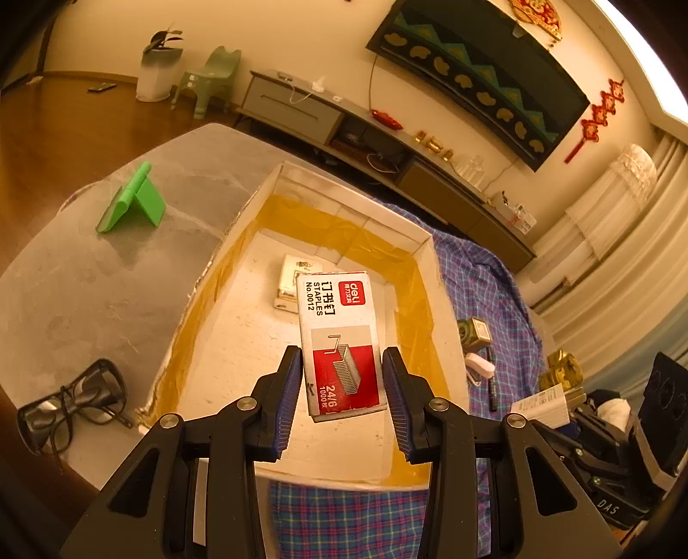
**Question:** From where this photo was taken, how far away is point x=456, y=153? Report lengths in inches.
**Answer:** ~62.0 inches

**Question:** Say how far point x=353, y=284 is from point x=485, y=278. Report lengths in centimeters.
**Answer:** ~59.2 centimeters

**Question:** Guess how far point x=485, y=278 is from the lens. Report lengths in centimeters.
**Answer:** ~60.3 centimeters

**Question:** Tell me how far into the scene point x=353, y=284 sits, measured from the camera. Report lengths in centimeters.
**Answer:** ~13.4 centimeters

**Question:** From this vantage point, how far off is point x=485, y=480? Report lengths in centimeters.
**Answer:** ~26.5 centimeters

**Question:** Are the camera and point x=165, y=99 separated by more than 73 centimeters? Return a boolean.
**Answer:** true

